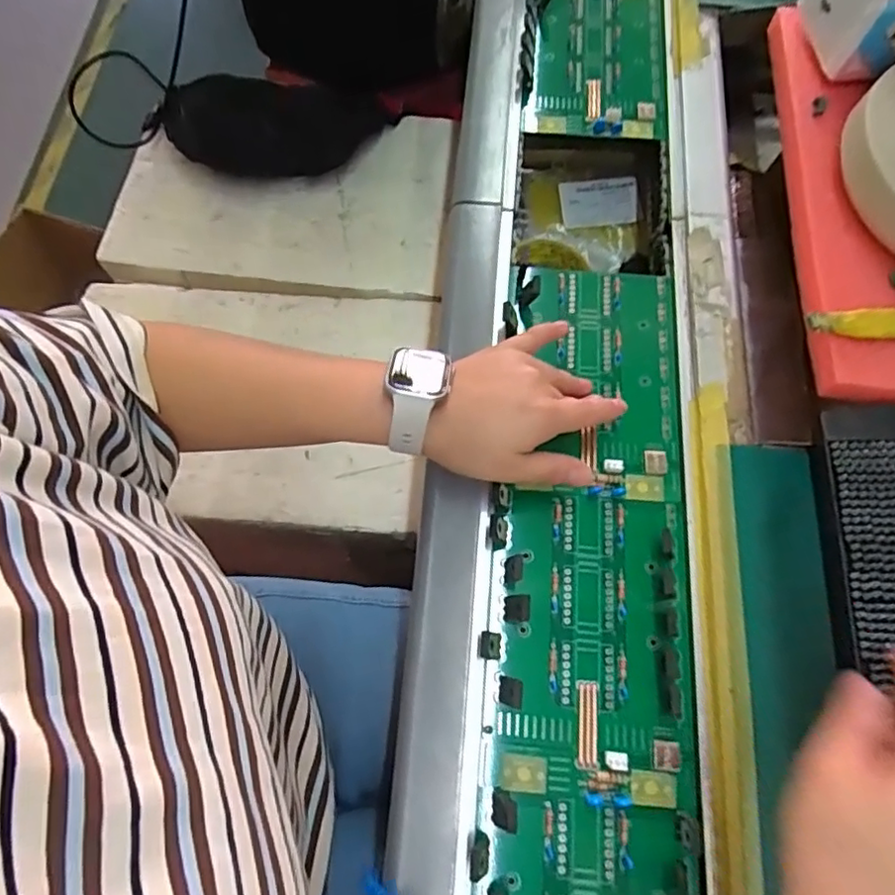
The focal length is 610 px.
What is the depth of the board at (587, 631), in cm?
37.5
